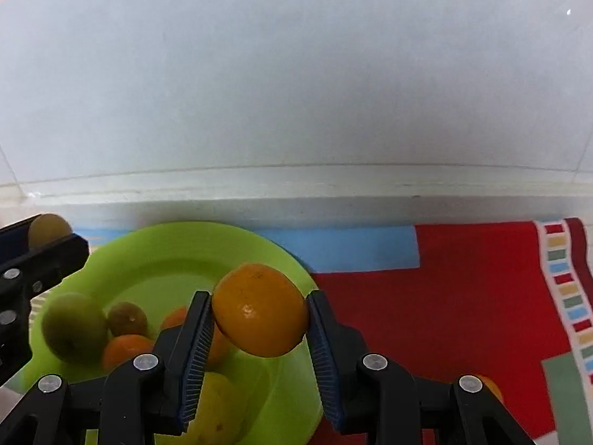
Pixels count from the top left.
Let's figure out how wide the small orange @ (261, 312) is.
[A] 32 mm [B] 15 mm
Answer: [A] 32 mm
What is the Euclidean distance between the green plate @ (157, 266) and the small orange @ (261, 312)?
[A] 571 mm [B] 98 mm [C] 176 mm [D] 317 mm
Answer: [C] 176 mm
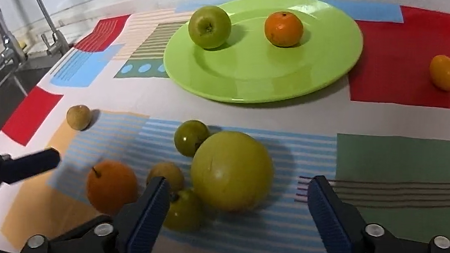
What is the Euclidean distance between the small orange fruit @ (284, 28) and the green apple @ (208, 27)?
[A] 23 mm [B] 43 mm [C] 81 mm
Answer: [C] 81 mm
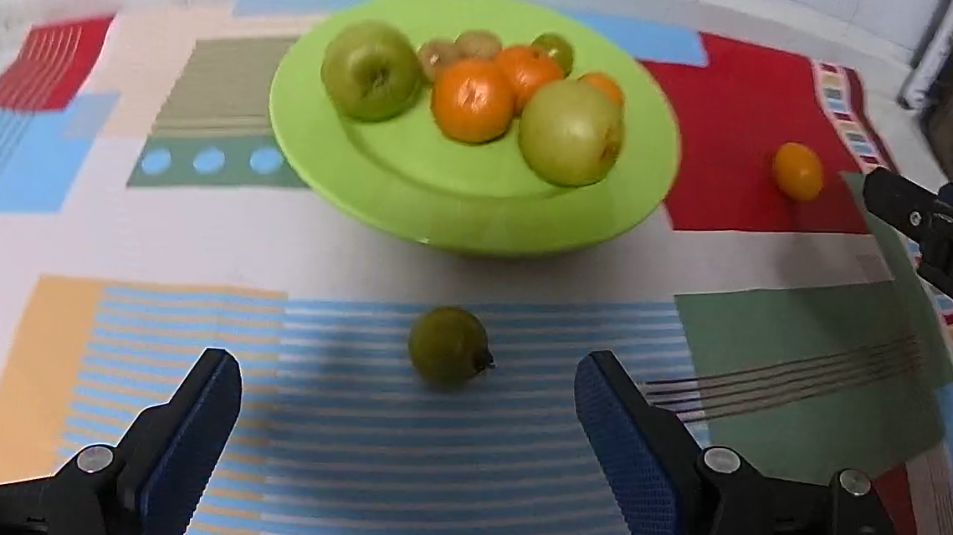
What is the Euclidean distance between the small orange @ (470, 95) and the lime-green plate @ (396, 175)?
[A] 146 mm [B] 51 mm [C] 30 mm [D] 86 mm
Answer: [B] 51 mm
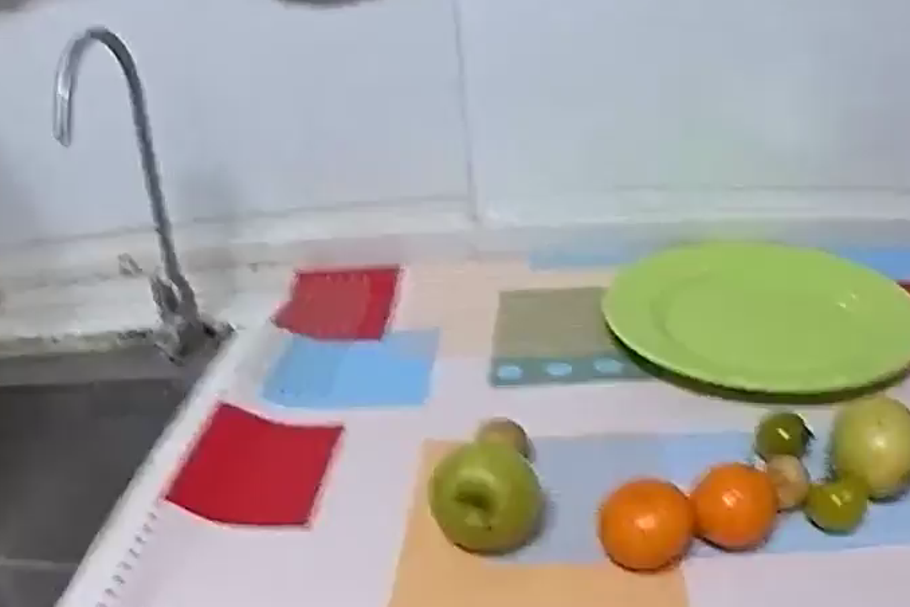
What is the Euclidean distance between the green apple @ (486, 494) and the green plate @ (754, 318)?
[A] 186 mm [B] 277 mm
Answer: [B] 277 mm
